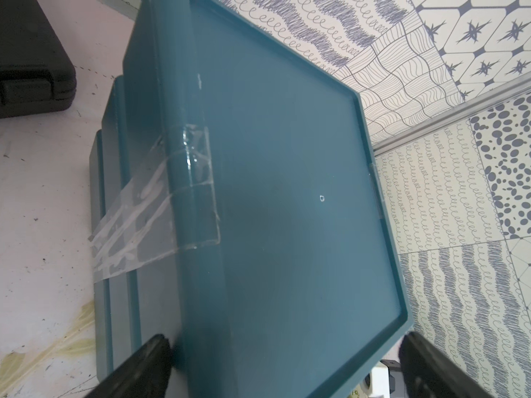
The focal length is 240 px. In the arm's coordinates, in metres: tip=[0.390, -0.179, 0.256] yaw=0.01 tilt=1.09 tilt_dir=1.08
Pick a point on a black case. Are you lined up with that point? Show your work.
Black case: at (9, 66)
Spot straight below the gripper: (264, 345)
Error right in the image ≈ -0.144 m
Error up in the image ≈ 0.180 m
Image right, in the arm's axes = (cos(yaw), sin(yaw)) = (cos(0.01), sin(0.01)) = (1.000, 0.010)
Image up, in the arm's axes = (-sin(yaw), cos(yaw)) = (-0.010, 1.000)
Move = error right · image right + error up · image up = -0.144 · (1.000, 0.010) + 0.180 · (-0.010, 1.000) = (-0.146, 0.179) m
New position = tip + move = (0.390, -0.179) + (-0.146, 0.179) = (0.244, 0.000) m
Length of the move = √((-0.146)² + 0.179²) = 0.231 m
Lined up (within 0.02 m)? 0.231 ≥ 0.02, so no
